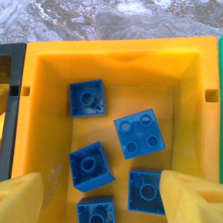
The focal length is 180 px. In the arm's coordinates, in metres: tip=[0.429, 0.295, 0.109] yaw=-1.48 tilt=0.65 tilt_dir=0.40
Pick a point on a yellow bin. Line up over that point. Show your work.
Yellow bin: at (185, 92)
Spot straight below the gripper: (121, 162)
Offset right in the picture ≈ 0.053 m
Offset up in the picture ≈ 0.053 m
Picture right, in the arm's axes = (cos(yaw), sin(yaw)) = (cos(-1.48), sin(-1.48)) = (0.091, -0.996)
Picture up, in the arm's axes = (-sin(yaw), cos(yaw)) = (0.996, 0.091)
Move = offset right × picture right + offset up × picture up = 0.053 × (0.091, -0.996) + 0.053 × (0.996, 0.091) = (0.058, -0.048) m
Goal = tip + move = (0.429, 0.295) + (0.058, -0.048) = (0.487, 0.247) m
Length of the move = √(0.058² + (-0.048)²) = 0.075 m
Lined up to begin with (within 0.02 m)? 0.075 ≥ 0.02, so no
